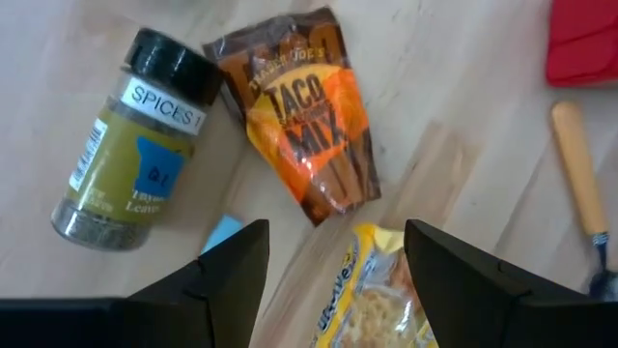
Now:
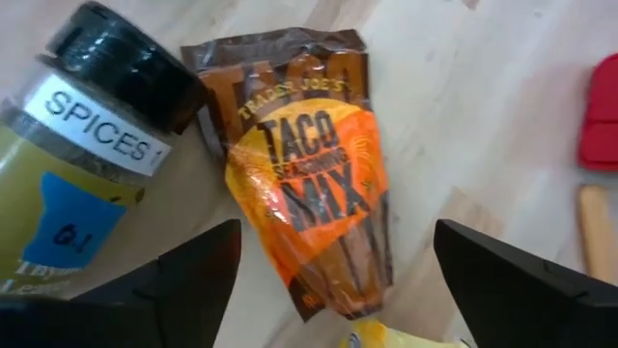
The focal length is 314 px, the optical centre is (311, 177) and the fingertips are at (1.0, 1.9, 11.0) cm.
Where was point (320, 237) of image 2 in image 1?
[314, 162]
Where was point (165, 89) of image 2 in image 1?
[196, 75]
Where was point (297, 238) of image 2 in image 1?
[300, 167]
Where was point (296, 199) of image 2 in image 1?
[297, 140]
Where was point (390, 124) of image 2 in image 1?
[367, 75]
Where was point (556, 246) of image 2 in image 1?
[536, 157]
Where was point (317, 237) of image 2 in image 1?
[311, 162]
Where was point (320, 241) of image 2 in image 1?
[314, 164]
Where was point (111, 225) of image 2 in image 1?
[178, 168]
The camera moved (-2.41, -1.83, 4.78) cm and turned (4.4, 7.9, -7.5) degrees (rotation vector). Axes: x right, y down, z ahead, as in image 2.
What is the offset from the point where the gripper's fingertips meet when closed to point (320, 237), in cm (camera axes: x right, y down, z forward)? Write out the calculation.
Match in image 1: (314, 162)
Lens distortion: small
With the camera's turn undone = (314, 162) rotated by (-4.4, -7.9, 7.5) degrees = (271, 184)
Disparity in y = 184 − 237 = -53 px
Pixels from centre = 184 − 177 = 7 px
Depth = (focal length × move down − pixels from centre × move ahead) / disparity = (314 × (-1.83) − 7 × 4.78) / (-53) = (-574.62 − 33.46) / (-53) = -608.08 / (-53) = 11.5 cm
Right of the camera = (x − centre x) × depth / focal length = (320 − 311) × 11.5 / 314 = 0.3 cm
Down from the camera = (y − centre y) × depth / focal length = (237 − 177) × 11.5 / 314 = 2.2 cm
From the fingertips = (right, down, depth) − fingertips = (0.3, 2.2, 11.5) − (1.0, 1.9, 11.0) = (-0.7, 0.3, 0.5) cm
Would closing now pinch that exact spot? yes
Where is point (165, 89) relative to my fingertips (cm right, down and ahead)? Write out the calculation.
Match in image 1: (196, 75)
Lens distortion: small
With the camera's turn undone = (196, 75) rotated by (-4.4, -7.9, 7.5) degrees = (161, 78)
Disparity in y = 78 − 89 = -11 px
Pixels from centre = 78 − 177 = -99 px
Depth = (focal length × move down − pixels from centre × move ahead) / disparity = (314 × (-1.83) − (-99) × 4.78) / (-11) = (-574.62 − (-473.22)) / (-11) = -101.4 / (-11) = 9.2 cm
Right of the camera = (x − centre x) × depth / focal length = (165 − 311) × 9.2 / 314 = -4.3 cm
Down from the camera = (y − centre y) × depth / focal length = (89 − 177) × 9.2 / 314 = -2.6 cm
From the fingertips = (right, down, depth) − fingertips = (-4.3, -2.6, 9.2) − (1.0, 1.9, 11.0) = (-5.3, -4.5, -1.8) cm
Would closing now pinch that exact spot? no
